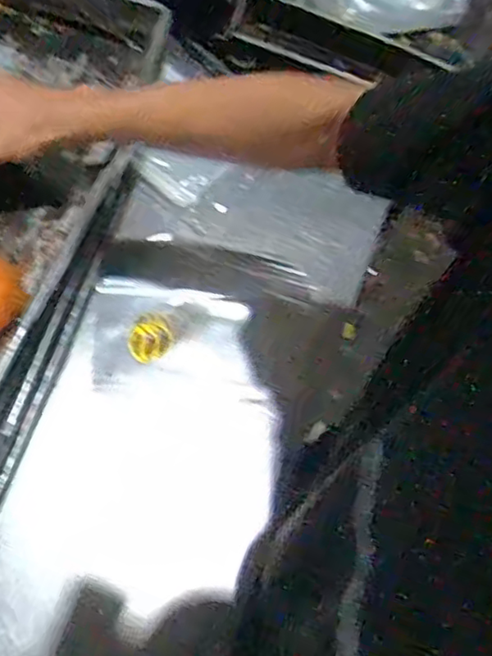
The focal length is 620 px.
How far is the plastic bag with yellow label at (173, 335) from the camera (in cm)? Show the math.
Opposite edges: (88, 311), (250, 311)
True size ~ 17.9 cm
Size in the image = 250 - 88 = 162 px
Distance from the camera = focal length * true size / size in the image = 620 * 17.9 / 162 = 68.5 cm
